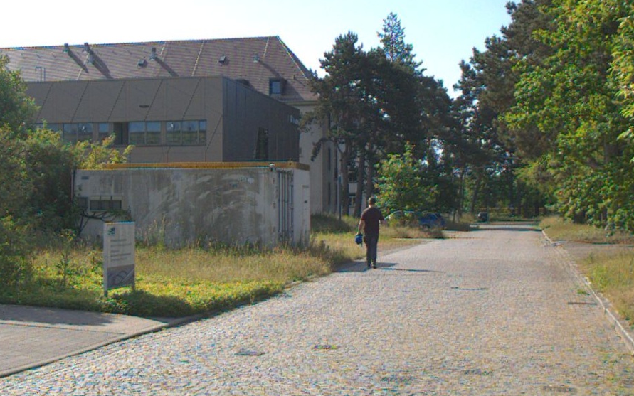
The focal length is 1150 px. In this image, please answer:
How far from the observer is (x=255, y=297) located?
808 inches

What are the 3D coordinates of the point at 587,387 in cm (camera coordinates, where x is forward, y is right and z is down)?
(1036, 235, 158)

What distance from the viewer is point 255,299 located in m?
20.4

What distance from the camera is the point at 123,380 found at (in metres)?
9.93

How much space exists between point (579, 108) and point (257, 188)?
9.90m

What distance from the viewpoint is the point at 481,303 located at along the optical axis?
63.3 ft

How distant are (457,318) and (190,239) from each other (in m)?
16.3

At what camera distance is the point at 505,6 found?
6037 centimetres

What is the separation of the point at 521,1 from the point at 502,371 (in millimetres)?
45746

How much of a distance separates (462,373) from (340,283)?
43.5 feet

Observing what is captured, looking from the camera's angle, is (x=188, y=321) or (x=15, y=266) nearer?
(x=188, y=321)

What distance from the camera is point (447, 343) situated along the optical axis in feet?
44.4

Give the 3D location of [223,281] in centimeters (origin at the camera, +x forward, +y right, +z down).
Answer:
(2182, -178, 151)

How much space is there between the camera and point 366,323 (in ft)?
51.6

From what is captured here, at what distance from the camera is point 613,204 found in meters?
35.3

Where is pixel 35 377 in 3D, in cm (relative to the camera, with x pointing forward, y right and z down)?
(1013, -252, 154)

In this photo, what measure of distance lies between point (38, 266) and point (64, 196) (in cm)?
1075

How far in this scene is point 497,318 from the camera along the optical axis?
54.9ft

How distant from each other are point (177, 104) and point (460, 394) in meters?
69.9

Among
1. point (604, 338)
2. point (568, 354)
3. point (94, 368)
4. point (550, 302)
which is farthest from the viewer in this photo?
point (550, 302)

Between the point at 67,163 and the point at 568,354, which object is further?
the point at 67,163

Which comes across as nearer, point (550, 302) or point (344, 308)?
point (344, 308)

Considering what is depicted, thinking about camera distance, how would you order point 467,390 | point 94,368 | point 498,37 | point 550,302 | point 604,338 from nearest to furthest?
1. point 467,390
2. point 94,368
3. point 604,338
4. point 550,302
5. point 498,37
